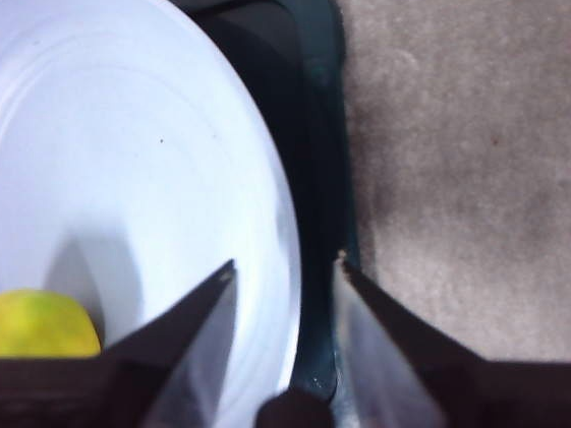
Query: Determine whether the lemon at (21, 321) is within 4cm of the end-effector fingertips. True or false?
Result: false
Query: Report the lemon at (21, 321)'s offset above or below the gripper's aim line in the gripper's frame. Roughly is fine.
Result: 3cm down
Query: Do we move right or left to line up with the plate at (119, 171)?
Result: left
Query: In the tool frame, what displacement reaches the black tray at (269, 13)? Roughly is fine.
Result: 1cm to the left, 7cm up and 6cm forward
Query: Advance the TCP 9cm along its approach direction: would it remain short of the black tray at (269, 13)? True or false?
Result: false
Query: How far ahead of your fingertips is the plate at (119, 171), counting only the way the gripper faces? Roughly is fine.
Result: 7cm
